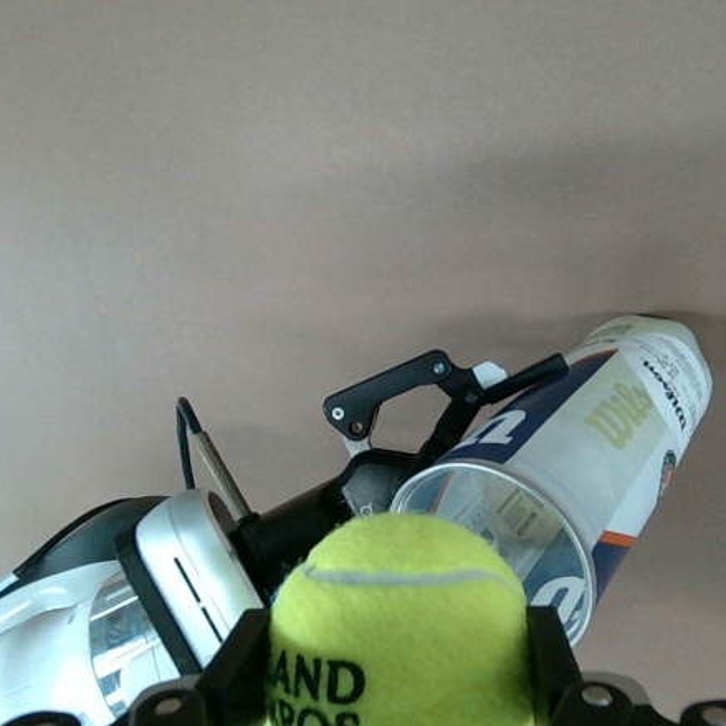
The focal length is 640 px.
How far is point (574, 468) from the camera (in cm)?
21.0
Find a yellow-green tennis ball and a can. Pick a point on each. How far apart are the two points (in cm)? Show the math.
Yellow-green tennis ball: at (399, 677), depth ≈ 12.0 cm
Can: at (561, 478), depth ≈ 20.3 cm
Gap in the image plane ≈ 5.3 cm
Depth gap = 20.3 - 12.0 = 8.3 cm
Straight-line distance = √(gap in the image plane² + depth gap²) = √(5.3² + 8.3²) = 9.8 cm
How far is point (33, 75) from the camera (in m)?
0.562
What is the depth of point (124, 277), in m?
0.604
